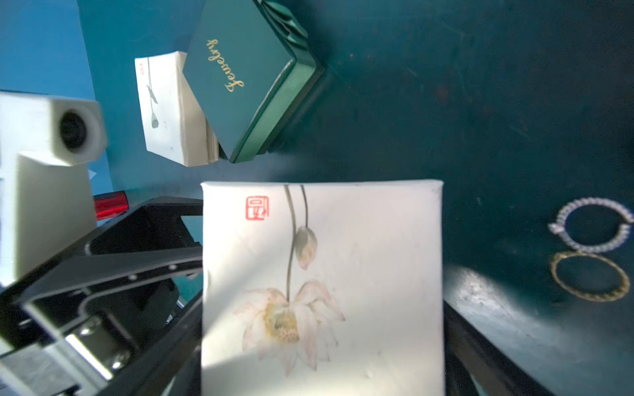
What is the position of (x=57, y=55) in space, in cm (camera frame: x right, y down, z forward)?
(-48.8, -24.0, 41.9)

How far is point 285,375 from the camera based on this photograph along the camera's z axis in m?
0.068

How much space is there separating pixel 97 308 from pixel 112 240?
46 millimetres

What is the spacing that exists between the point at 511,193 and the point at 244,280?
114 millimetres

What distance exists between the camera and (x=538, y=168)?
0.298 feet

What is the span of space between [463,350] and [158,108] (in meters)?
0.262

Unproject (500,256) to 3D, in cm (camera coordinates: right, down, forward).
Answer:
(8.6, 2.8, 10.3)

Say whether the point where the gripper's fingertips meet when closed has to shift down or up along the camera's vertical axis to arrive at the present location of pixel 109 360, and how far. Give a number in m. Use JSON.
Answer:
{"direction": "down", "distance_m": 0.019}

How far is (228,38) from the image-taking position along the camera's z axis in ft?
0.447

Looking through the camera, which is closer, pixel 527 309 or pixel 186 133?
pixel 527 309

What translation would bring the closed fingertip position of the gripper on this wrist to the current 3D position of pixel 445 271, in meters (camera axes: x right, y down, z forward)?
(0.064, -0.012, 0.024)

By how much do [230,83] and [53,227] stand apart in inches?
4.73

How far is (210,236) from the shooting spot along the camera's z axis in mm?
72

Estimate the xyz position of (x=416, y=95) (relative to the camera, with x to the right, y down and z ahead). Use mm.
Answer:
(51, -45, 112)

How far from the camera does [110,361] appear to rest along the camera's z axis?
0.322ft

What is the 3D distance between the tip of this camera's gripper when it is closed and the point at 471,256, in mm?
77

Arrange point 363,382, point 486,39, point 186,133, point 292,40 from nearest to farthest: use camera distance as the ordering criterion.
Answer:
point 363,382 → point 486,39 → point 292,40 → point 186,133

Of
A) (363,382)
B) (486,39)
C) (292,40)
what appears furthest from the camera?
(292,40)

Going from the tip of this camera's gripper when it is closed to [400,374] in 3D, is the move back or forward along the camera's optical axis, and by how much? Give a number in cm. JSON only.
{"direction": "back", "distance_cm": 2.8}

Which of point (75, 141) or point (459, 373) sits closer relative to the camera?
point (459, 373)

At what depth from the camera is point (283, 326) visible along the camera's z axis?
2.71 inches

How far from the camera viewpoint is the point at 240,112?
14.2 cm

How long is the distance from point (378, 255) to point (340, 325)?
0.077ft

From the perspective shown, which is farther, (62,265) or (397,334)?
(62,265)

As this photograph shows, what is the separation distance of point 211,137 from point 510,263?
229mm

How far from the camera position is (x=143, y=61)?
20.4 centimetres

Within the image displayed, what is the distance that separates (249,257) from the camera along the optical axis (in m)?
0.070
